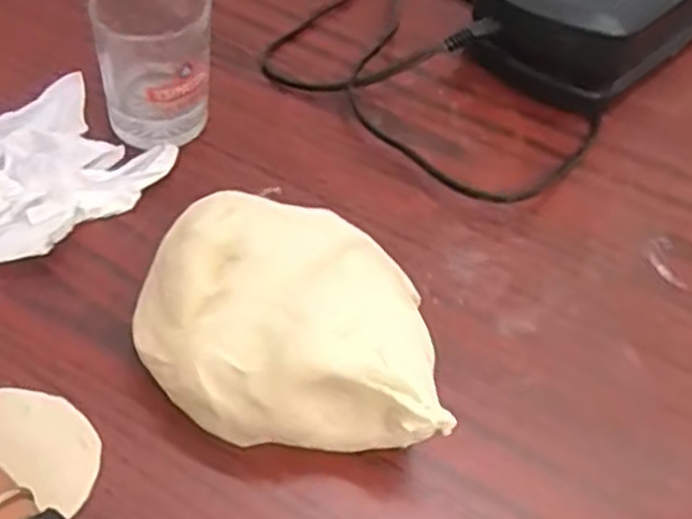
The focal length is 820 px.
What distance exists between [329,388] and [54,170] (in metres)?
0.21

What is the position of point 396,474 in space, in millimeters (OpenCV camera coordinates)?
(22, 96, 377)

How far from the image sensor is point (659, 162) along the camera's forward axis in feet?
1.69

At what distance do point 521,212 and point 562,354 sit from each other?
8.7 centimetres

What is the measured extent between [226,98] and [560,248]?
222mm

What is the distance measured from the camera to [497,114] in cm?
52.6

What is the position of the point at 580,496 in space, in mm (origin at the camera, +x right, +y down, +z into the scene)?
(102, 105, 386)

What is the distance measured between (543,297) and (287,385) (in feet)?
0.56

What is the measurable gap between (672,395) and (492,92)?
0.21 meters

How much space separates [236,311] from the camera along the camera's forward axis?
35.9 cm

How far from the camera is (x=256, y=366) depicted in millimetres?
343

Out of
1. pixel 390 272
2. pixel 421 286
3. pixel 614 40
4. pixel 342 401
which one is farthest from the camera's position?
pixel 614 40

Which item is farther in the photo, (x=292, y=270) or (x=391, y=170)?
(x=391, y=170)

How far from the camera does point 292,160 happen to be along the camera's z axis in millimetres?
491

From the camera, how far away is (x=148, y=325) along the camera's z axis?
1.211 ft

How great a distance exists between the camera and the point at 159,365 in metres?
0.36

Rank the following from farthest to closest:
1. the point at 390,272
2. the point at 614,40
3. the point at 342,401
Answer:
1. the point at 614,40
2. the point at 390,272
3. the point at 342,401

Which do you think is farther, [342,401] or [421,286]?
[421,286]

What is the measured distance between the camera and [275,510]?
361 mm

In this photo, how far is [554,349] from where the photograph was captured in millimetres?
432

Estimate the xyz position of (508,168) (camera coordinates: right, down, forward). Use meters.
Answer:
(0.094, -0.054, 0.506)

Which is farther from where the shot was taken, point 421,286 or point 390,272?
point 421,286

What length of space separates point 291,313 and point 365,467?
0.267ft
